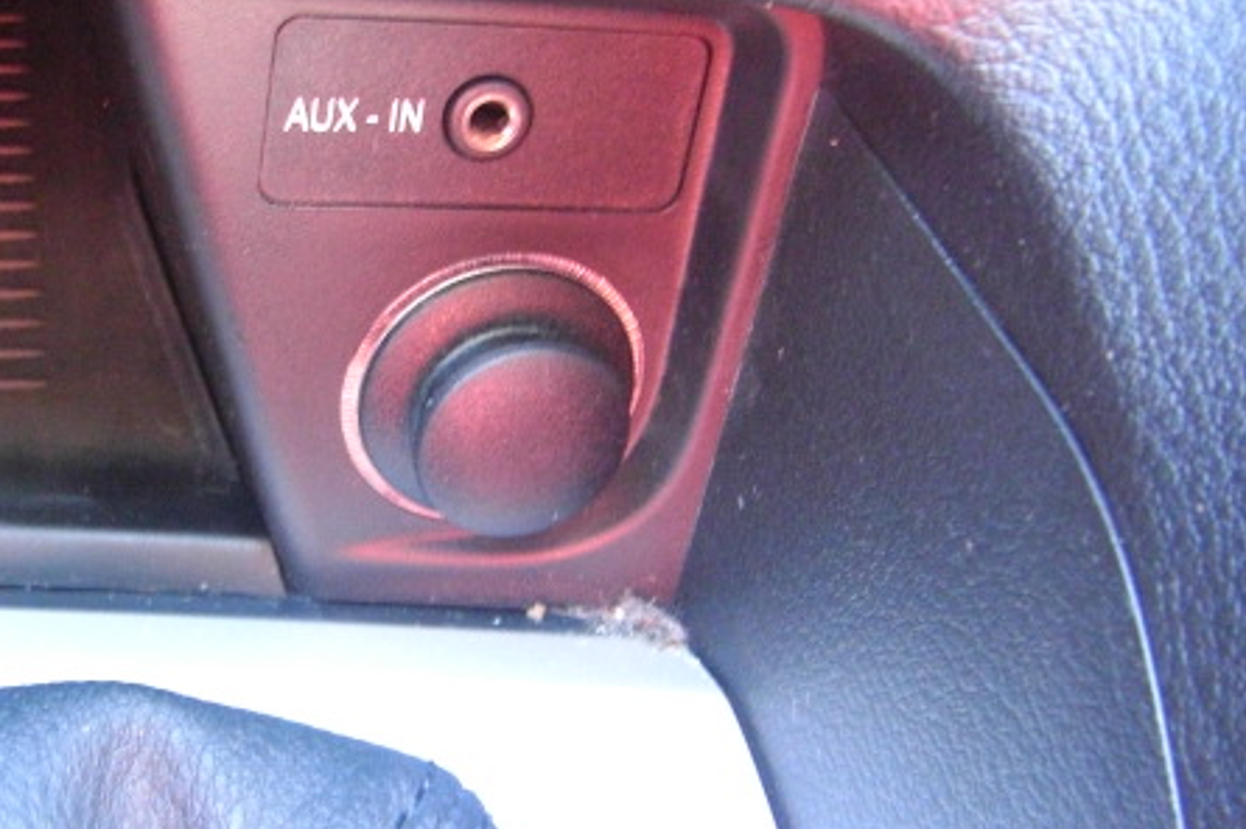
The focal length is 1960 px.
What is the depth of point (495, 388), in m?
0.17
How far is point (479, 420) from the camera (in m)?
0.17
